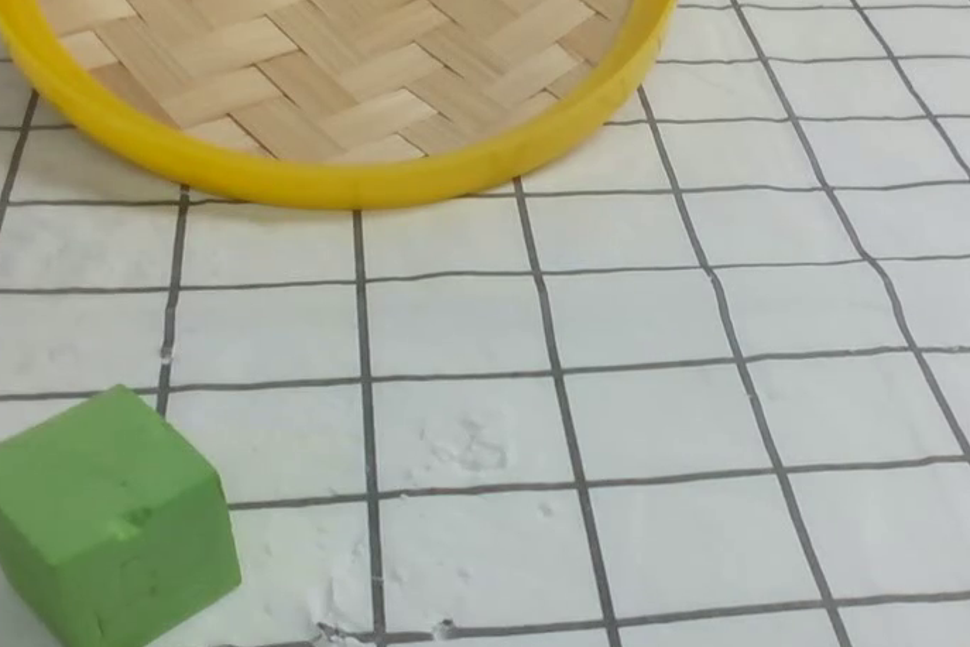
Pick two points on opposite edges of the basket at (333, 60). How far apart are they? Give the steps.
Real size: about 17.7 cm
Edges: (14, 58), (653, 58)
Size in pixels = 653 - 14 = 639 px
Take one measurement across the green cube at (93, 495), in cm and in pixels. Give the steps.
Real size: about 4.5 cm
Edges: (46, 421), (174, 624)
Size in pixels = sqrt((174 - 46)^2 + (624 - 421)^2) = 240 px
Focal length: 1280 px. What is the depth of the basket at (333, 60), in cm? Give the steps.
Distance = focal length * real size / size in pixels = 1280 * 17.7 / 639 = 35.5 cm
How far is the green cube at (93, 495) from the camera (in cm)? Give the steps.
Distance = focal length * real size / size in pixels = 1280 * 4.5 / 240 = 24.0 cm
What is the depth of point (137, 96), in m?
0.364
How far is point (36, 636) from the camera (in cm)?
24.9
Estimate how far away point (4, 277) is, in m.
0.329
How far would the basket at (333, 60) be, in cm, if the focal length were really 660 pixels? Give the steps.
Distance = focal length * real size / size in pixels = 660 * 17.7 / 639 = 18.3 cm
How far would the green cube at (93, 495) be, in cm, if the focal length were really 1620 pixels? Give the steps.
Distance = focal length * real size / size in pixels = 1620 * 4.5 / 240 = 30.4 cm
